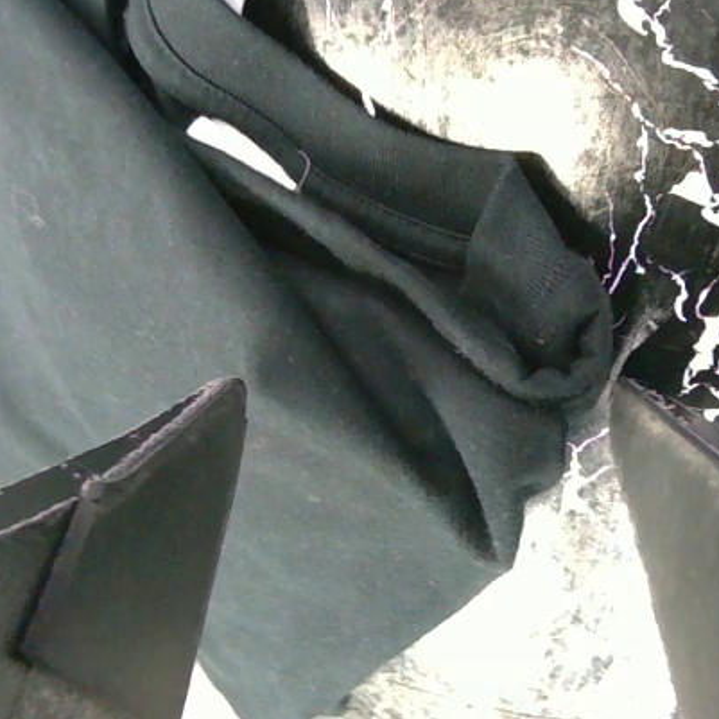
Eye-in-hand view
Along where the gripper points, the separation between its tips and the black cloth at (65, 262) is 5 cm.
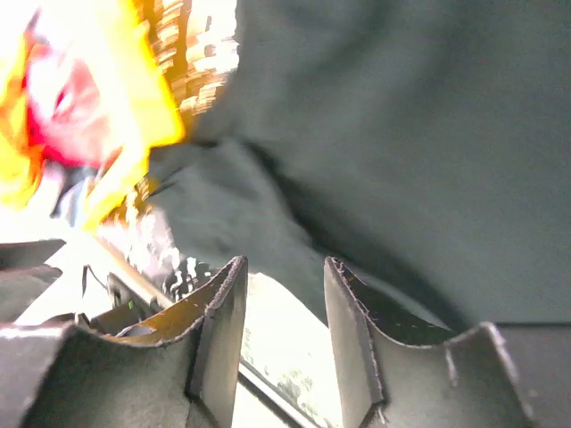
Along where the gripper points, the separation between its tips and the black t-shirt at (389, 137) is 10 cm.
